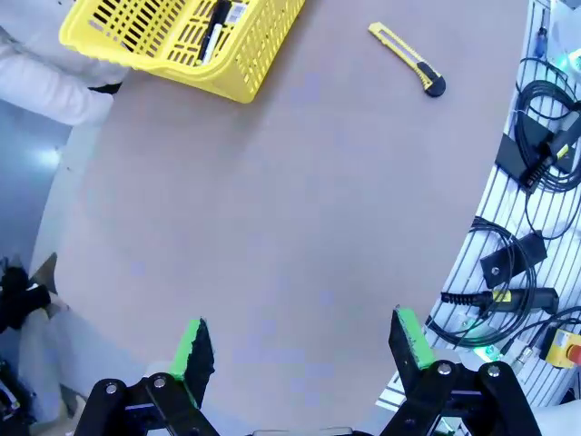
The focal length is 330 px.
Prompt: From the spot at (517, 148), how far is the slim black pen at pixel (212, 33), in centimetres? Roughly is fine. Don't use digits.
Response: fifty-eight centimetres

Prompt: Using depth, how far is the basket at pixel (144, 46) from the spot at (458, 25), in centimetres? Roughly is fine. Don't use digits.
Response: forty-nine centimetres

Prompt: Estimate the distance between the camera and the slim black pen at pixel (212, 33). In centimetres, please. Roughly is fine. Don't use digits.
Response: forty-four centimetres

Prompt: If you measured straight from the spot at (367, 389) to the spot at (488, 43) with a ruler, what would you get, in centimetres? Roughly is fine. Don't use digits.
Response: fifty-seven centimetres

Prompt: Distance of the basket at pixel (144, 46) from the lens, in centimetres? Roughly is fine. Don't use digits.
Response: forty-two centimetres

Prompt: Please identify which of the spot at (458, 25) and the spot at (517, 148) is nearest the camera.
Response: the spot at (458, 25)

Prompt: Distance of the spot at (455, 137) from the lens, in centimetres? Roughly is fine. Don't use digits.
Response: forty-one centimetres

